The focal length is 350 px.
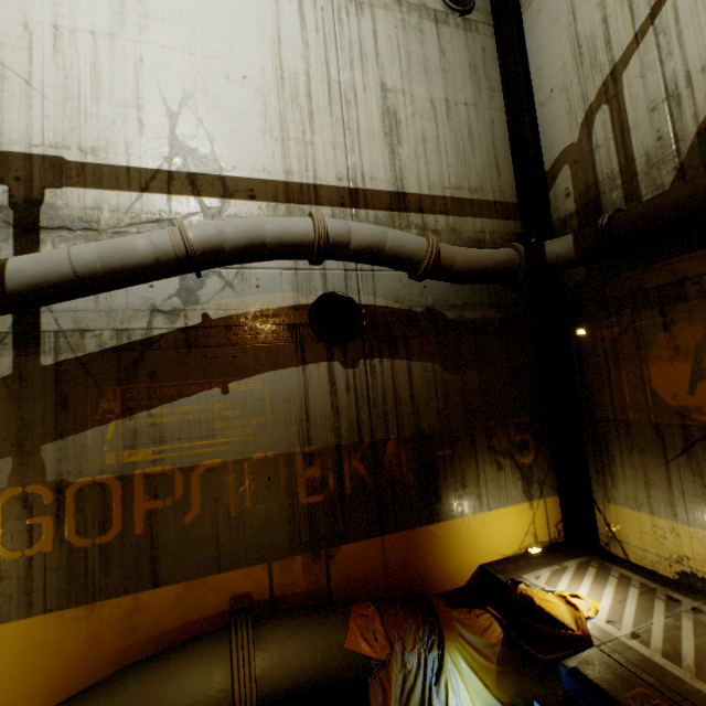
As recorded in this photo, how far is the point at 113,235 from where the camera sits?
462cm

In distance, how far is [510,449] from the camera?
6082 mm

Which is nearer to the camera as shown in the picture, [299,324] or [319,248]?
[319,248]

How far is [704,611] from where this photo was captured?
13.6 ft

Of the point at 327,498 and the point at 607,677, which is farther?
the point at 327,498

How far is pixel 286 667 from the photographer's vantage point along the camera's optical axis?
3.54 m

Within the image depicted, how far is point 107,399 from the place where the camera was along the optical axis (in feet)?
14.4

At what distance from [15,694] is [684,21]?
11.0 m

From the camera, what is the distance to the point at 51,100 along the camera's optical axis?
459 cm

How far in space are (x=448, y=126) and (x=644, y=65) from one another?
2.80 metres

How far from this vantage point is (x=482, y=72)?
6.91 metres

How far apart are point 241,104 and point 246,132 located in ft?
1.52

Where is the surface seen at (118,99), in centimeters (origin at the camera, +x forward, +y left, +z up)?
(484, 322, 347)

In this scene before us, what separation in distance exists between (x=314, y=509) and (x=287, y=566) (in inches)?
31.6

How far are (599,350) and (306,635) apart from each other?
570cm

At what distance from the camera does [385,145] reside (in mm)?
6051

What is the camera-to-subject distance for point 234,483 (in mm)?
4715

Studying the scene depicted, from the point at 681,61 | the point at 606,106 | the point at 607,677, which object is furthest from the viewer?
the point at 606,106

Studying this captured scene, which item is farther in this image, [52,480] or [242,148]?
[242,148]

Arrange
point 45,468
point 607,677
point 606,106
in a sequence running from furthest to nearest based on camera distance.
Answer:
point 606,106 > point 45,468 > point 607,677

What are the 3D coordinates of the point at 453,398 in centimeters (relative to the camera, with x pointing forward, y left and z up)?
(587, -168, -76)

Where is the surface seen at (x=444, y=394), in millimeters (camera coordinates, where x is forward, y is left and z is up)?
(5824, -1502, -683)

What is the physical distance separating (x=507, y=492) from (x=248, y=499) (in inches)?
166
